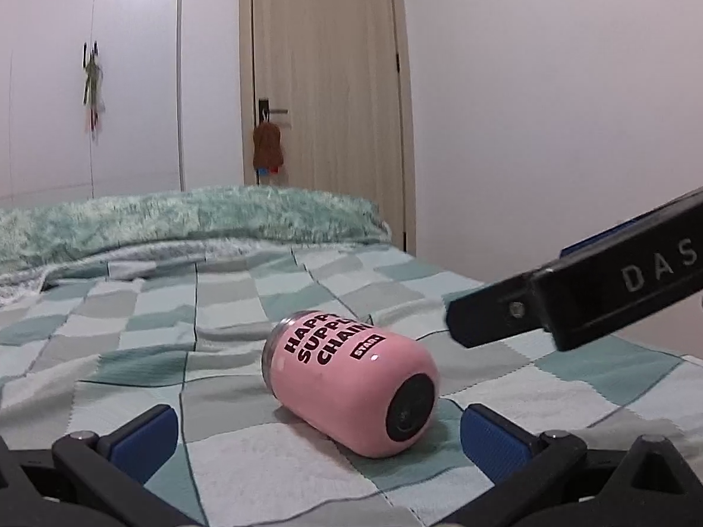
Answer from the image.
[request] Am I right that the pink cup is wider than 4 cm?
[reply] Yes
[request] What's the distance from my viewpoint to the pink cup? Round it.
[reply] 25 cm
